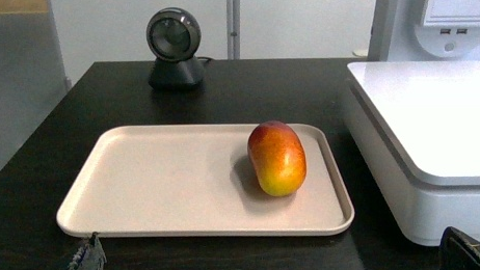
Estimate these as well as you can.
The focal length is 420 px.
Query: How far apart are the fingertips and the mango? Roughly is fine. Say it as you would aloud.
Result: Three hundred forty-nine millimetres.
